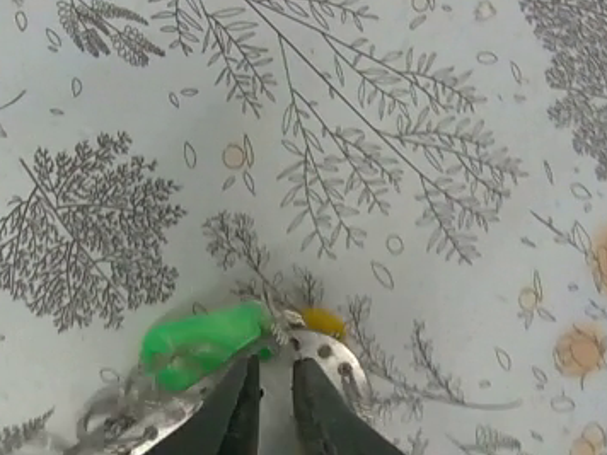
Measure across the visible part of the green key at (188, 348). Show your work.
Actual span ≈ 4.2 cm
Edges: (147, 369), (264, 310)
Span in the image = sqrt((264 - 147)^2 + (369 - 310)^2) = 131 px
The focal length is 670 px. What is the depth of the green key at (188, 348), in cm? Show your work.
Depth = focal length * actual span / span in the image = 670 * 4.2 / 131 = 21.5 cm
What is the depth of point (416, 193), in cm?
22.9
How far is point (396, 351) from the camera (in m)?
0.232
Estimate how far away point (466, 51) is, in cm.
22.9
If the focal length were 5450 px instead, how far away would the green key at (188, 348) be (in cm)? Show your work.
Depth = focal length * actual span / span in the image = 5450 * 4.2 / 131 = 174.7 cm
